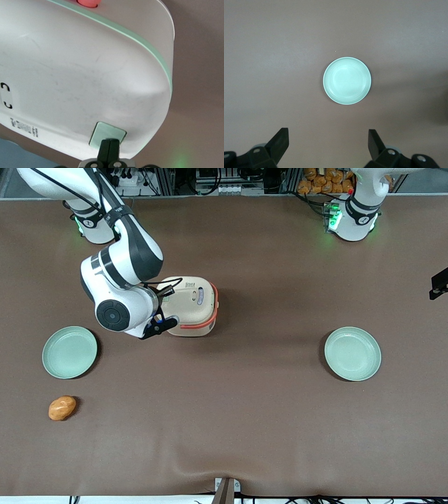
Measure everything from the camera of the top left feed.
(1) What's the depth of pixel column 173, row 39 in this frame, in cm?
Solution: 23.4
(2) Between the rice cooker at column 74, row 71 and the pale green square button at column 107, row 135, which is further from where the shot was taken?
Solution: pale green square button
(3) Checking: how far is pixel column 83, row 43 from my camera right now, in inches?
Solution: 4.8
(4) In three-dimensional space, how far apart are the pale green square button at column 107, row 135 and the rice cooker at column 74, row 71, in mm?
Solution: 63
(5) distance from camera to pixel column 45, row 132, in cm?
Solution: 18.5
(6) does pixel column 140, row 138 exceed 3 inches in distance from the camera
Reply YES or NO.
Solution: YES
